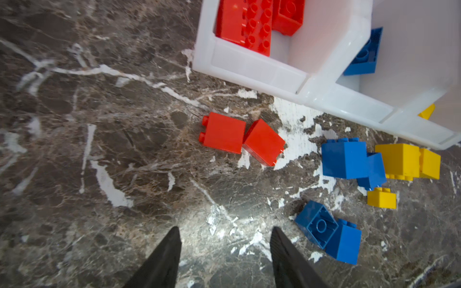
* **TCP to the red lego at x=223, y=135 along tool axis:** 84mm
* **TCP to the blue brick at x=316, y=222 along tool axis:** 59mm
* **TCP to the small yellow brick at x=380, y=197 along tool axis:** 97mm
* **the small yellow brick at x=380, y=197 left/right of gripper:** right
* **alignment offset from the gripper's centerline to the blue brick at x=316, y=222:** right: 101mm and down: 64mm
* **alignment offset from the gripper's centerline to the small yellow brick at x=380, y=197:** right: 207mm and down: 67mm
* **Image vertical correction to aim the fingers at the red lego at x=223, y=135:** up
